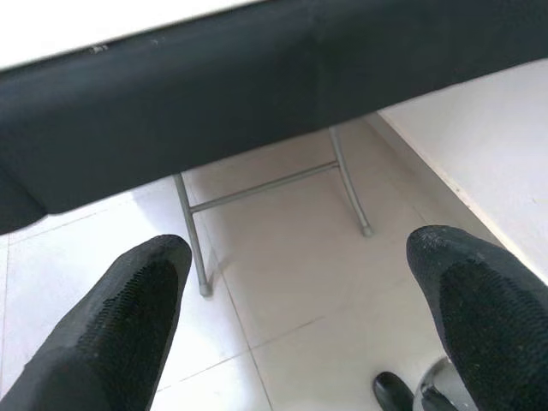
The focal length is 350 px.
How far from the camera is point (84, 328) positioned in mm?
63

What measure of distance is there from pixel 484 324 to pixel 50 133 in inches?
12.34

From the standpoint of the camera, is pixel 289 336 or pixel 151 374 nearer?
pixel 151 374

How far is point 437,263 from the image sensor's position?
8.6 cm

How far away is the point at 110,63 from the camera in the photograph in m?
0.251

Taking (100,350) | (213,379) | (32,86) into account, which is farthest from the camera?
(213,379)

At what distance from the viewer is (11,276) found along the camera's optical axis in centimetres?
103.0

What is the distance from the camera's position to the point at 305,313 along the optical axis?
0.897 m

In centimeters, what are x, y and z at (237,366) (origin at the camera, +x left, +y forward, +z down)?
(9.6, 84.4, 38.9)

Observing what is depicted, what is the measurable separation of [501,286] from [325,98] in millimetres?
305

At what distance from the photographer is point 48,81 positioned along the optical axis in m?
0.248

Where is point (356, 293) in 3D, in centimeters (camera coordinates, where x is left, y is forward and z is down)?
(-20.7, 91.2, 22.7)

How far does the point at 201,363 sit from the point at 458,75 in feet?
2.647

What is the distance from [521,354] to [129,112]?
0.292 meters

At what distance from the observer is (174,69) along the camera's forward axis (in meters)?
0.263

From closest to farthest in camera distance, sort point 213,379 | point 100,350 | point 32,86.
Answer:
point 100,350 < point 32,86 < point 213,379

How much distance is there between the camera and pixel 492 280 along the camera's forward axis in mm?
72

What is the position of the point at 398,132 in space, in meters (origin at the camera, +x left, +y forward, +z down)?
(-0.382, 1.100, -0.234)

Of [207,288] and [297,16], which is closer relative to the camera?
[297,16]

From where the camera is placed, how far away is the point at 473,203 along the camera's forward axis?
0.888 m

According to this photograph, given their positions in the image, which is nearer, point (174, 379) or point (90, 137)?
point (90, 137)

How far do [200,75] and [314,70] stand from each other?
10.4cm

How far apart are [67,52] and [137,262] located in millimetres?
232
